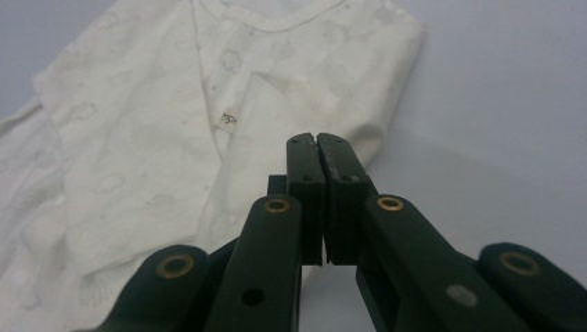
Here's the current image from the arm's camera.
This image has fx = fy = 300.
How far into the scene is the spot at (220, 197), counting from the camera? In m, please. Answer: ~0.147 m.
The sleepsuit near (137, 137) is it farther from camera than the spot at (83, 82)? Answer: Nope.
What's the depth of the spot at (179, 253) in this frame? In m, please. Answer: ~0.062 m.
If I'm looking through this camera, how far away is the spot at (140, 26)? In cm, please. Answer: ~22.0 cm.
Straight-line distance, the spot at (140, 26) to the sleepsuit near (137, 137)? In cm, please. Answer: ~9.6 cm.
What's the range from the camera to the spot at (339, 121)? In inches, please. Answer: ~6.0 in.
